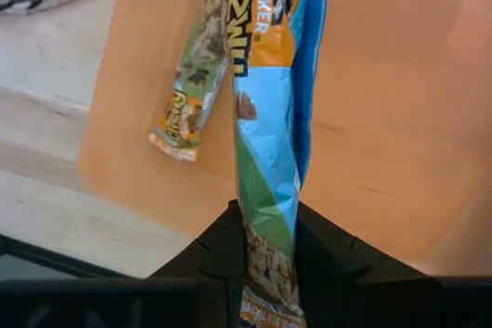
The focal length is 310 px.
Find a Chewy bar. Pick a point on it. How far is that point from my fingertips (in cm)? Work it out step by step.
Where the fingertips would meet: at (272, 215), depth: about 10.9 cm
Chewy bar: at (174, 136), depth: about 19.5 cm
Forward = object depth - fingertip depth = 19.5 - 10.9 = 8.6 cm
Right of the fingertips: about -5.5 cm
Down from the fingertips: about -3.6 cm
Distance = sqrt(forward^2 + right^2 + down^2) = sqrt(8.6^2 + (-5.5)^2 + (-3.6)^2) = 10.8 cm
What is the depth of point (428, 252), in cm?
22.2
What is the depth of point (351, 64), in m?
0.192
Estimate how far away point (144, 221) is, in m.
0.254
